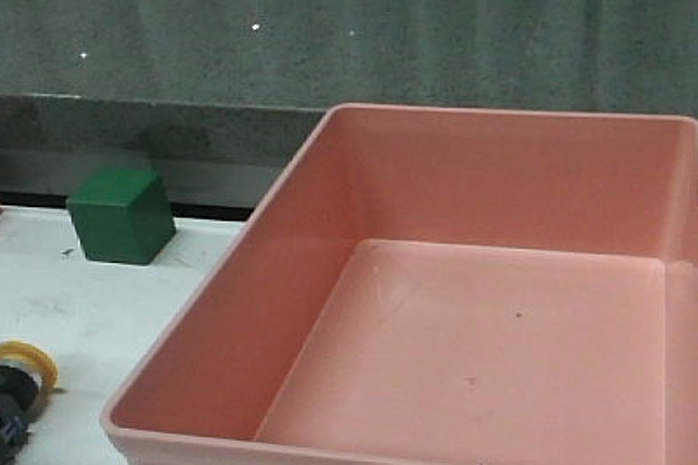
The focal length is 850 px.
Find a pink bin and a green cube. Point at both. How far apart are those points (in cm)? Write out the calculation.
Pink bin: at (458, 295), depth ≈ 56.7 cm
Green cube: at (122, 216), depth ≈ 59.5 cm
Difference in the image plane ≈ 23.8 cm
Depth difference = 59.5 - 56.7 = 2.8 cm
Straight-line distance = √(difference in the image plane² + depth difference²) = √(23.8² + 2.8²) = 24.0 cm
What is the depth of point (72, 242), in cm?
64.5
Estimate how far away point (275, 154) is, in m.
0.62
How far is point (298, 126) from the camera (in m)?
0.60
